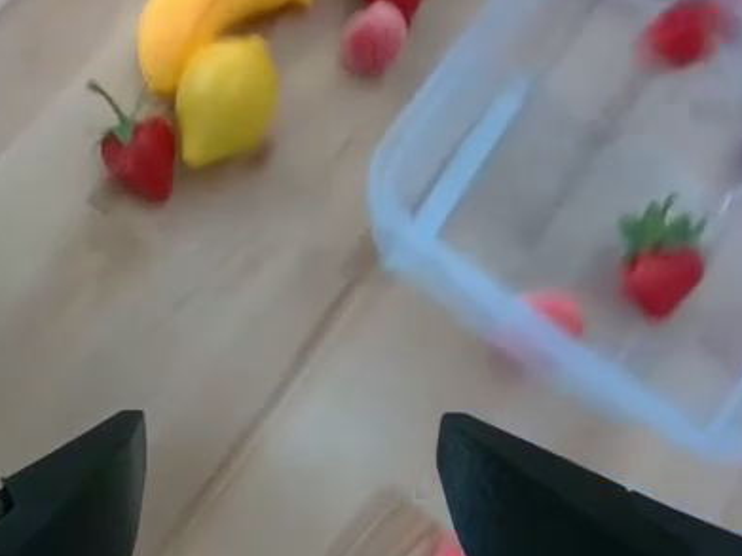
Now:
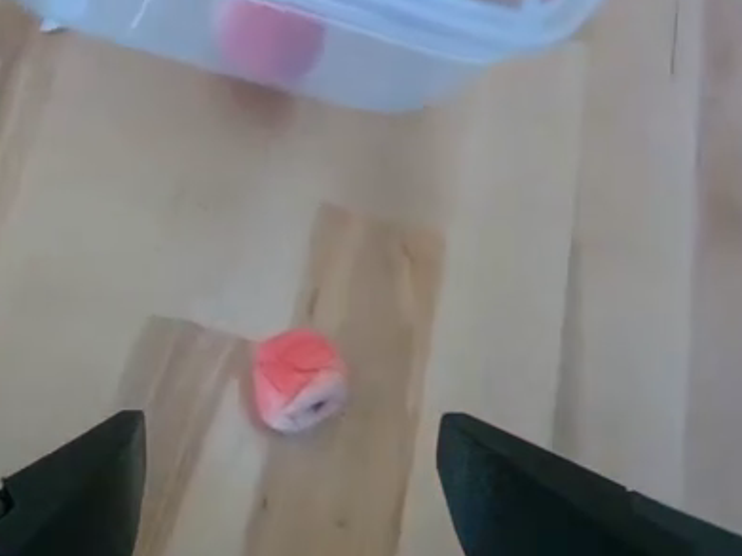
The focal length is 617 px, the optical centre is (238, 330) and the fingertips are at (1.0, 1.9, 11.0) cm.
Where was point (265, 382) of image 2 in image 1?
out of view
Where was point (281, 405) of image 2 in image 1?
out of view
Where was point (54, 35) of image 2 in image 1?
[387, 274]
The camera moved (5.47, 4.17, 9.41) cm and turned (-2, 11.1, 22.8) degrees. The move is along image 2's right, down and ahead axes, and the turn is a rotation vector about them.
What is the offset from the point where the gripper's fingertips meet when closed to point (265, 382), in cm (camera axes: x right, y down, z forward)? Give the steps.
In image 1: out of view, so can't triangulate
Estimated depth ≈ 16.2 cm
Right of the camera = (x - centre x) × depth / focal length = (265 - 238) × 16.2 / 617 = 0.7 cm
Down from the camera = (y - centre y) × depth / focal length = (382 - 330) × 16.2 / 617 = 1.4 cm
Offset = (right, down, depth) - fingertips = (0.7, 1.4, 16.2) - (1.0, 1.9, 11.0) = (-0.3, -0.5, 5.2) cm
Between the fingers? no
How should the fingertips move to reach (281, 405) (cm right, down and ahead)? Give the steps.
In image 1: out of view, so can't triangulate
Estimated depth ≈ 15.9 cm
Right of the camera = (x - centre x) × depth / focal length = (281 - 238) × 15.9 / 617 = 1.1 cm
Down from the camera = (y - centre y) × depth / focal length = (405 - 330) × 15.9 / 617 = 1.9 cm
Offset = (right, down, depth) - fingertips = (1.1, 1.9, 15.9) - (1.0, 1.9, 11.0) = (0.1, 0.0, 4.9) cm
Between the fingers? no
